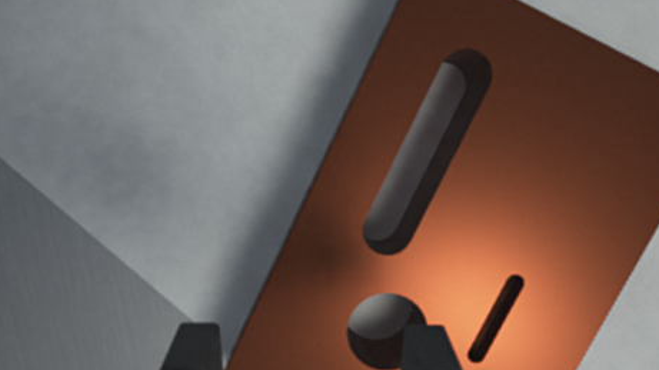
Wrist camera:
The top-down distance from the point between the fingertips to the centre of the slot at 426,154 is 2.4 in.
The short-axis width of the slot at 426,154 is 0.7 in.
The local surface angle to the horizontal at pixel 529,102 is 0°.
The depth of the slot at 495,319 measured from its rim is 0.3 in.
